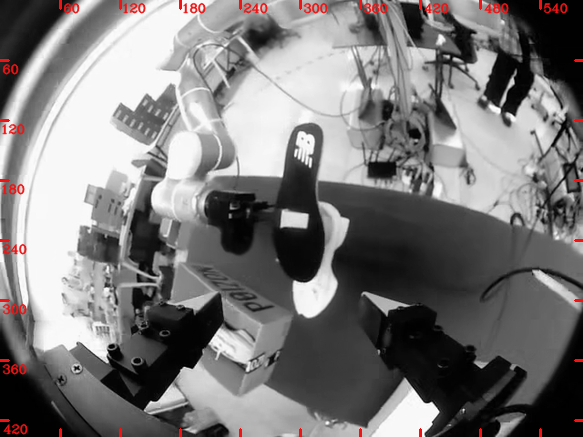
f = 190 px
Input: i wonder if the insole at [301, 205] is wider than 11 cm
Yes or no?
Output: no
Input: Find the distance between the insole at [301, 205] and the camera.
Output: around 29.3 cm
